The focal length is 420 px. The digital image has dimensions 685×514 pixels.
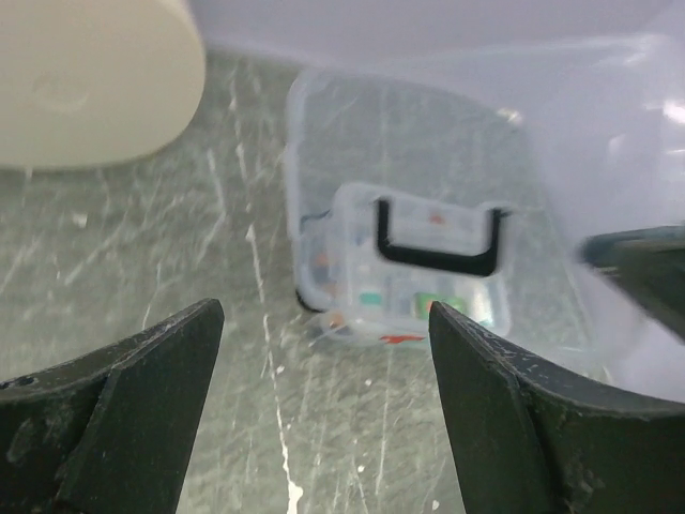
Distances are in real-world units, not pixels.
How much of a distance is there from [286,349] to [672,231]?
0.373 m

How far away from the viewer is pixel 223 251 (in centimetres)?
48.4

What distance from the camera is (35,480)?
0.066 meters

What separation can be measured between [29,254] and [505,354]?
1.471ft

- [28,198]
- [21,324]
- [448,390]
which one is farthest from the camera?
[28,198]

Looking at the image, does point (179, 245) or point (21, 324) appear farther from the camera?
point (179, 245)

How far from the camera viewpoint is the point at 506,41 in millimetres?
715

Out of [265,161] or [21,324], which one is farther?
[265,161]

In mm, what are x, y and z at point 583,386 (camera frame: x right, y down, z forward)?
(46, 24, 79)

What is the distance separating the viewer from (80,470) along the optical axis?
2.94 inches

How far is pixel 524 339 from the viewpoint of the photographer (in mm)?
658

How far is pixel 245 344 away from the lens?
17.96 inches

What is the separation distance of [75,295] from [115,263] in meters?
0.047

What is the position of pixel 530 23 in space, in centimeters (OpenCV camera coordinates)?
(31.2, -39.1, 68.5)

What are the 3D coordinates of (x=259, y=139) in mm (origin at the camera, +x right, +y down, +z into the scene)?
(-111, -162, 567)

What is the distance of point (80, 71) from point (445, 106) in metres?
0.640

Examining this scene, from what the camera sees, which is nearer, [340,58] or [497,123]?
[340,58]

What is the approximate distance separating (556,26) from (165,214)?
2.284ft

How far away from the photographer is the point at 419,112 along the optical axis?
75.0cm

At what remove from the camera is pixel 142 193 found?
1.530 ft

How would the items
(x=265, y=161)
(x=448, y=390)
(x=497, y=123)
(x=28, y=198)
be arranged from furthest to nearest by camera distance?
(x=497, y=123)
(x=265, y=161)
(x=28, y=198)
(x=448, y=390)

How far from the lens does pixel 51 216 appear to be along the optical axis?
415mm

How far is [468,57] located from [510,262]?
1.211ft
